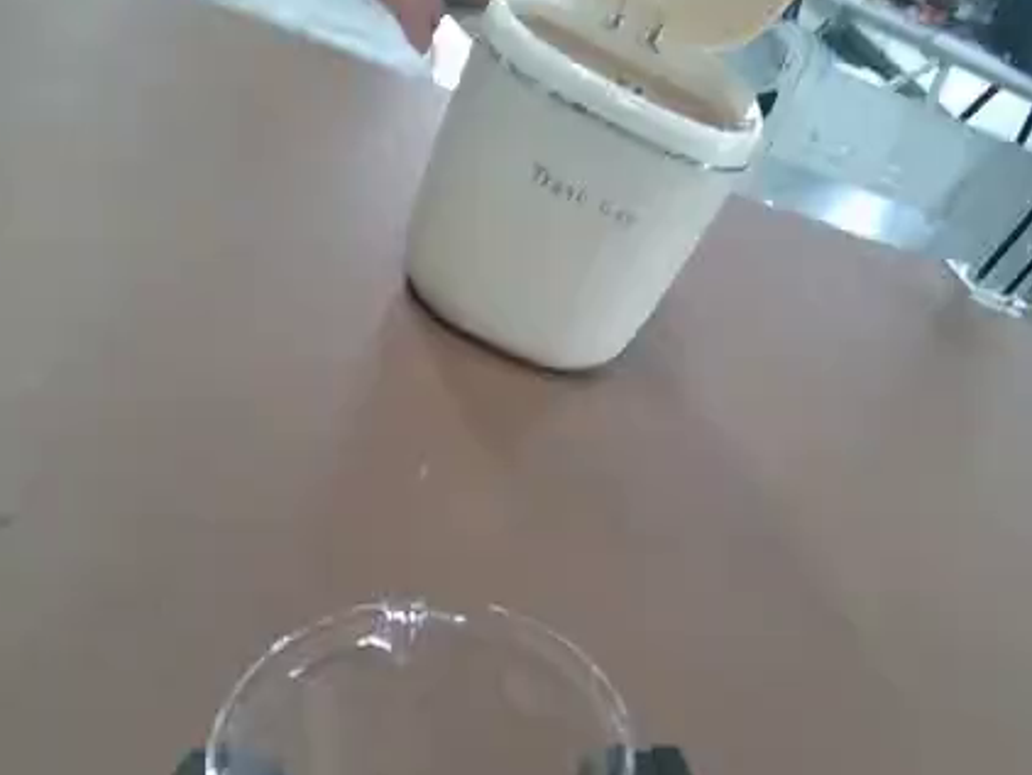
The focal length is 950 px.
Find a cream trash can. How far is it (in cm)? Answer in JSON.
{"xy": [595, 143], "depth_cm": 37.3}
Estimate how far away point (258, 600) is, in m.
0.30
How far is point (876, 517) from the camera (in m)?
0.48
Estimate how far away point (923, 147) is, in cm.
247.7
